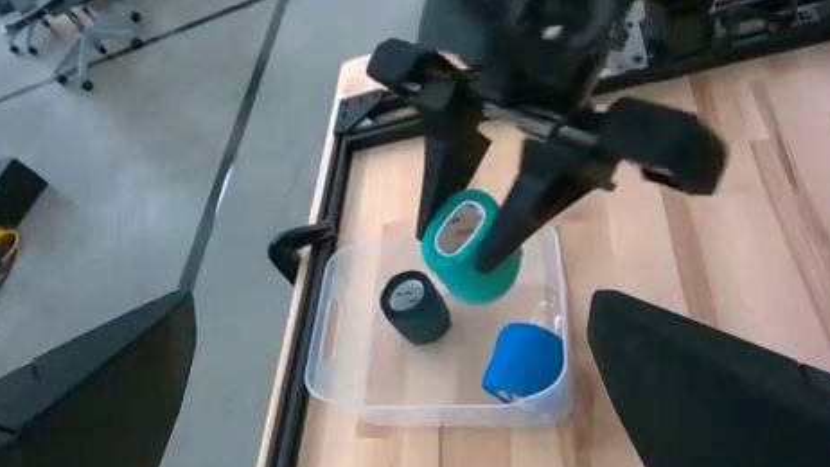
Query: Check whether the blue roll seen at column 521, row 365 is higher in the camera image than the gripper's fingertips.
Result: no
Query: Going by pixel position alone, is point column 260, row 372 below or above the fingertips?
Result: below
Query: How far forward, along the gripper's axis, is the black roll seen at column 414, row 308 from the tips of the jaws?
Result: 31.8 cm
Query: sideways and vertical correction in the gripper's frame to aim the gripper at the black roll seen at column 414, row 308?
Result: right by 4.6 cm and down by 17.9 cm
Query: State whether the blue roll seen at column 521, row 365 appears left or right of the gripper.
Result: right
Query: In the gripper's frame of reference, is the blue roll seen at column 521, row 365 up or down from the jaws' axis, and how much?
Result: down by 19.2 cm
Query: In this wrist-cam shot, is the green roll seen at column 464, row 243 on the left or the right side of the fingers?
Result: right
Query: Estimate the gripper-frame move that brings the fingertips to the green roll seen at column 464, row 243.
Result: right by 5.3 cm, down by 6.6 cm and forward by 18.6 cm
